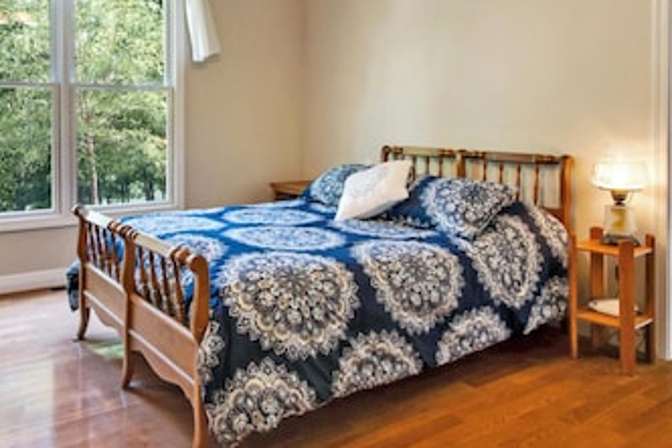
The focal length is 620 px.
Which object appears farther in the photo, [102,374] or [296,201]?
[296,201]

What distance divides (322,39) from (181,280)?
11.1 ft

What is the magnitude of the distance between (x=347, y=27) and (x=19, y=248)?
2.98 metres

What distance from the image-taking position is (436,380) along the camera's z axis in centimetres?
310

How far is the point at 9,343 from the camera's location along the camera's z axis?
3359 mm

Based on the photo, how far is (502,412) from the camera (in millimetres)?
2779

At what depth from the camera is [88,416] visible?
8.57 feet

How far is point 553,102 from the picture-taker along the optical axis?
3625 millimetres

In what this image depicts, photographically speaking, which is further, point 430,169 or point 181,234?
point 430,169

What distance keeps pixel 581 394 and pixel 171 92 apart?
3.45 meters

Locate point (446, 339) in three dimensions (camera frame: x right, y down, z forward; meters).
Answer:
(0.48, 0.50, 2.91)

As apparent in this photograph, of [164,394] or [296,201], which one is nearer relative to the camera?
[164,394]

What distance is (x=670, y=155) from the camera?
10.5 ft

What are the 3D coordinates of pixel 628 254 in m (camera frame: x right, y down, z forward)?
(1.39, 0.13, 3.14)

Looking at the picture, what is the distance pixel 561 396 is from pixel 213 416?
1.59 meters

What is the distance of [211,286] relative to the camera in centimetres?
229

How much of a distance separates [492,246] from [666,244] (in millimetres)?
887

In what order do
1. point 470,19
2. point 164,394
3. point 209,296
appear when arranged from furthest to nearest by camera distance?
1. point 470,19
2. point 164,394
3. point 209,296

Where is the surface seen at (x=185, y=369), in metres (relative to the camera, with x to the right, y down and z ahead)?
(-0.57, 0.53, 2.36)

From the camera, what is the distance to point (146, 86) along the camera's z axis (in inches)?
182

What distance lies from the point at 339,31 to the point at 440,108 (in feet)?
4.22

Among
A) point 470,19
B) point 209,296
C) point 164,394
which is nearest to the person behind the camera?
point 209,296

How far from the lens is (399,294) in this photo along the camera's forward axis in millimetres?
2740
